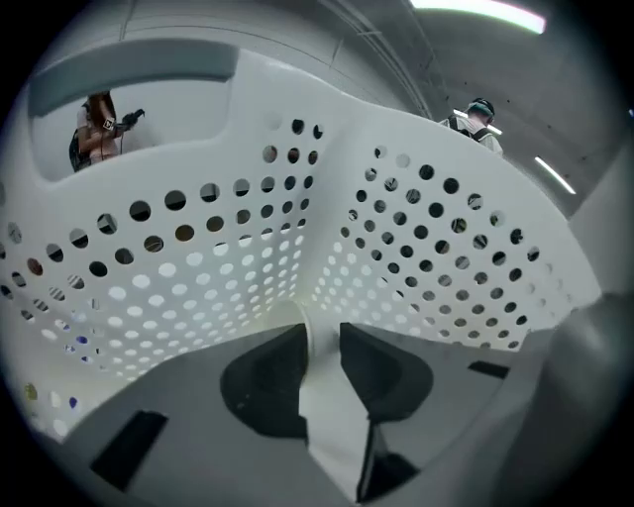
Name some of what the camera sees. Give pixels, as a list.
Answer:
- basket (416, 247)

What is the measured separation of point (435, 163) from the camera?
87 millimetres

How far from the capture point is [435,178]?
0.302 feet

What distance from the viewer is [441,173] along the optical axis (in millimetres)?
87
